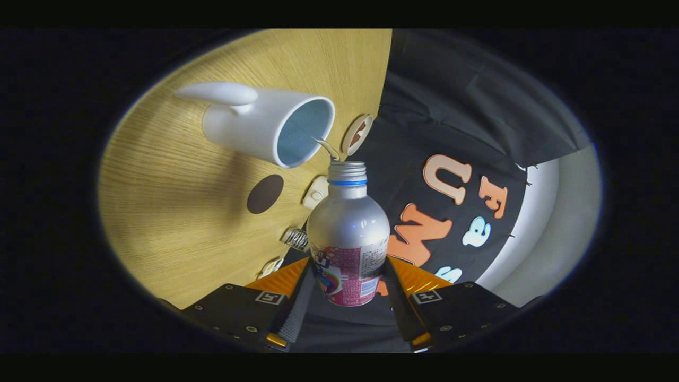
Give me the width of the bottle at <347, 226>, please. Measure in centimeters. About 5.8 centimeters
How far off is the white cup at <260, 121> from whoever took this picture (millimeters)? About 94 millimeters
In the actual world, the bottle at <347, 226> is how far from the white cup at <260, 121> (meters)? About 0.098 meters
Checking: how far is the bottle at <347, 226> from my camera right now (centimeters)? About 10.5 centimeters
